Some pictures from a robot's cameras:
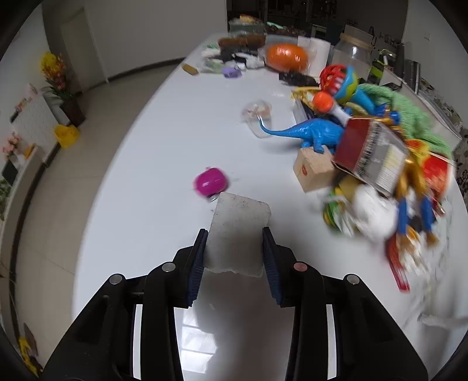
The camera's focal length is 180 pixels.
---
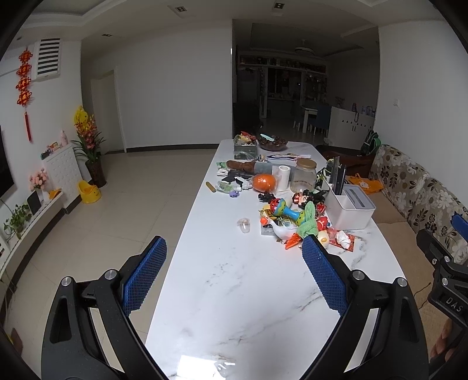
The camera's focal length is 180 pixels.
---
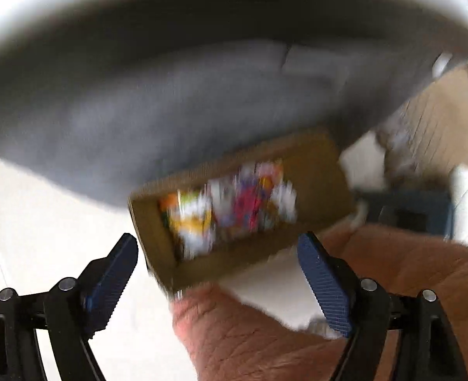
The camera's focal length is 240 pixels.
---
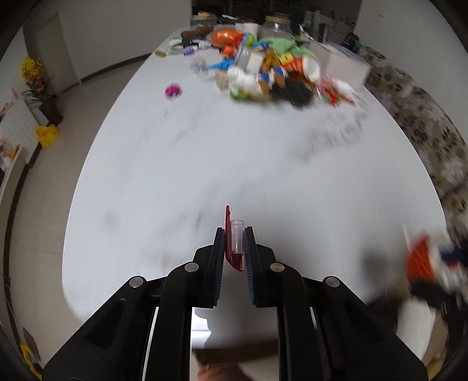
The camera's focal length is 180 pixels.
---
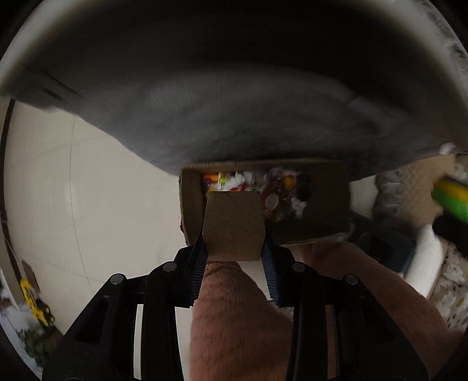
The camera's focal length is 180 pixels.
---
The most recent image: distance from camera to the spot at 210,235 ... 103 millimeters
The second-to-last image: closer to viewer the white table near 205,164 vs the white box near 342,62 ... the white table
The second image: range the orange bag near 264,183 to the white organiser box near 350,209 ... 374 millimeters
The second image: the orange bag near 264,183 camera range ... 767 millimeters
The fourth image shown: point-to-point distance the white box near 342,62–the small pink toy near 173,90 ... 450 millimeters
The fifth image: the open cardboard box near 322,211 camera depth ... 533 millimeters
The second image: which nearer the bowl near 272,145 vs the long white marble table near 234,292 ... the long white marble table
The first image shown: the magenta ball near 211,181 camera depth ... 178 millimeters
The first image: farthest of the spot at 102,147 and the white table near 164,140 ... the spot at 102,147
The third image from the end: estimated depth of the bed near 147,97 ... 152 millimeters
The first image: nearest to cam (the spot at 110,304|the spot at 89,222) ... the spot at 110,304
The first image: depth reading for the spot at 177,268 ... 76 millimeters
